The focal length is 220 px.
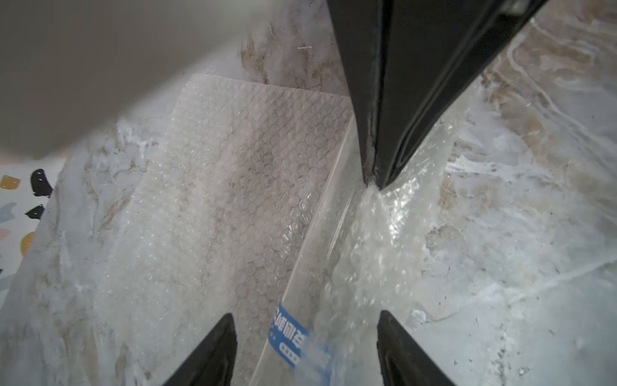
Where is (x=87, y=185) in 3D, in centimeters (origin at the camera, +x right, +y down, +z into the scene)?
(-32.5, -2.1, 32.3)

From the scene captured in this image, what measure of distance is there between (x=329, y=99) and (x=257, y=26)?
0.145m

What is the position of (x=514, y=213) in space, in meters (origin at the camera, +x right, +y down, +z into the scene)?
(0.135, 0.008, 0.139)

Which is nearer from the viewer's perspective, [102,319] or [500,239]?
[500,239]

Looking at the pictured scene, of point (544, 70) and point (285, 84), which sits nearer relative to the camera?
point (544, 70)

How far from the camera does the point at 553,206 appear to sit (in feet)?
0.436

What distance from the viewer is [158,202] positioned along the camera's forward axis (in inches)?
10.20

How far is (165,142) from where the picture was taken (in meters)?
0.278

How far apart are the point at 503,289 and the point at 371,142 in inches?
5.07

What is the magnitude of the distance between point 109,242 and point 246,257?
21.1 centimetres

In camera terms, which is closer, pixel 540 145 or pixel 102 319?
pixel 540 145

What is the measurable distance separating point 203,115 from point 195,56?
0.094 m

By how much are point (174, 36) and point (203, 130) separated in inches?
6.89

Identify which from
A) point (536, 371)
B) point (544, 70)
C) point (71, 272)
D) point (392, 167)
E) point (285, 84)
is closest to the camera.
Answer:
point (392, 167)

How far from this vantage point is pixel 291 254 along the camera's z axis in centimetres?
18.6

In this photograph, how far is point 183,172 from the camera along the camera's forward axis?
0.837 ft

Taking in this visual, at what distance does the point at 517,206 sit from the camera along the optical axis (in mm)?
139

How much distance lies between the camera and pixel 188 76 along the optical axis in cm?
28.8

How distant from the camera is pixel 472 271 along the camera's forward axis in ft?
0.460

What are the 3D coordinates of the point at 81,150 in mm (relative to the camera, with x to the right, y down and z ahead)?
(-361, -76, 350)

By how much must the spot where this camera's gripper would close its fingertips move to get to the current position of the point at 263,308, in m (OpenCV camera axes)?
(-0.035, 0.036, 0.091)

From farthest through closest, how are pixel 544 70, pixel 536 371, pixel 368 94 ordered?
1. pixel 544 70
2. pixel 536 371
3. pixel 368 94

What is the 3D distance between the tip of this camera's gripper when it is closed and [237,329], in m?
0.125

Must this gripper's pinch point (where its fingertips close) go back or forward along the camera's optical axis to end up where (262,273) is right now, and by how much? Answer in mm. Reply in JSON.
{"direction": "forward", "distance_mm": 98}

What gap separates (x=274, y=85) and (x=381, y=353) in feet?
0.767

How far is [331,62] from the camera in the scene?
212 millimetres

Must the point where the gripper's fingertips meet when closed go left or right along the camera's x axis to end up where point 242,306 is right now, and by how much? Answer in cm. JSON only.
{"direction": "left", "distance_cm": 5.5}
